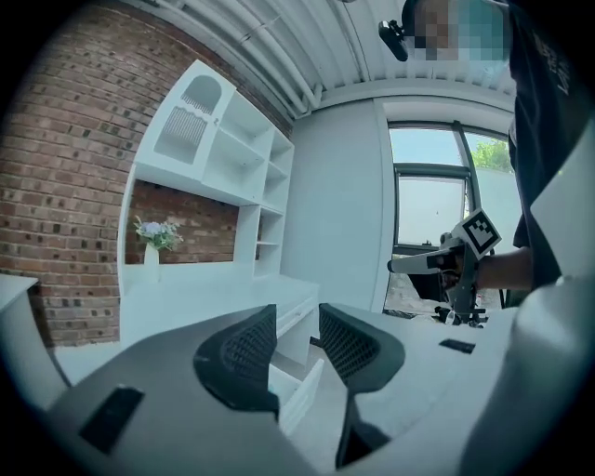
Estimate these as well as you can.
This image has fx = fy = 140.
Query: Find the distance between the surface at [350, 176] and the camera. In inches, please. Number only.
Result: 48.7
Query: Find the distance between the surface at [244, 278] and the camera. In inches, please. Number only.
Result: 35.3
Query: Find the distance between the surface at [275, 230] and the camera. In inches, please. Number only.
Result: 46.4
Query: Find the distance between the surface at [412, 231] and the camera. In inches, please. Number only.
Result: 47.6
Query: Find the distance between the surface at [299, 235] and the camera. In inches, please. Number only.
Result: 57.1
